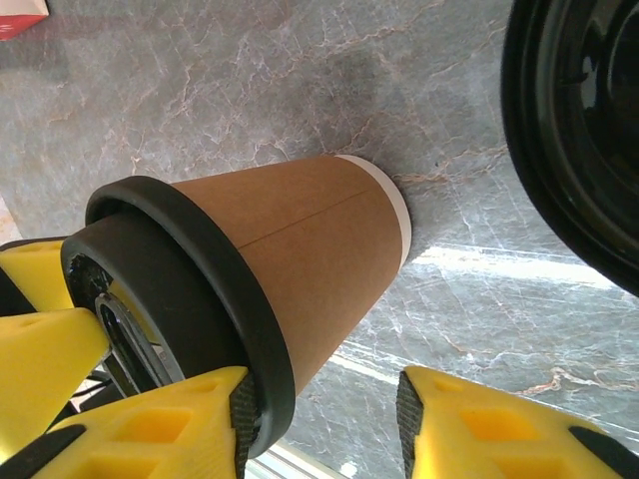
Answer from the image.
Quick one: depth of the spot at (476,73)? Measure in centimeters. 12.5 centimeters
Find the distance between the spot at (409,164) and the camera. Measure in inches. 6.0 inches
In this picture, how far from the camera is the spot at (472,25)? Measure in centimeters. 12.0 centimeters
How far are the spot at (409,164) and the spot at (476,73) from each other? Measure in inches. 1.6 inches
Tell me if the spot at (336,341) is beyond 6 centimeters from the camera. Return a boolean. true
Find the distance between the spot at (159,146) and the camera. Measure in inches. 10.1 inches
